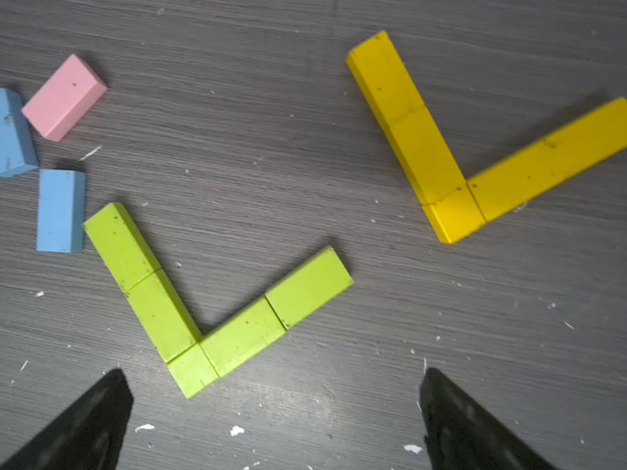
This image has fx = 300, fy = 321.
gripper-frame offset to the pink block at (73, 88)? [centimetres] Left: 16.5 centimetres, up: 6.4 centimetres and forward: 18.5 centimetres.
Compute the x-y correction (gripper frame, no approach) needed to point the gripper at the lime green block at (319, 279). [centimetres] Right: 2.7 centimetres and down: 5.2 centimetres.
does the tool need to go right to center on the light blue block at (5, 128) No.
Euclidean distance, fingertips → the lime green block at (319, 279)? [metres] Approx. 0.128 metres.
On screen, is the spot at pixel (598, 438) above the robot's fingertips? No.
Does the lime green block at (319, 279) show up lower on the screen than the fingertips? No.
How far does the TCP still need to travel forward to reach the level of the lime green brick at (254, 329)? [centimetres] Approx. 10.1 centimetres.
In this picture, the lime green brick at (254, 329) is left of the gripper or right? Left.
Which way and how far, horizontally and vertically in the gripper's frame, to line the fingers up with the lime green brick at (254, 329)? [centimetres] Left: 2.1 centimetres and down: 8.5 centimetres.
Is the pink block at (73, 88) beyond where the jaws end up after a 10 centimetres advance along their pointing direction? Yes.
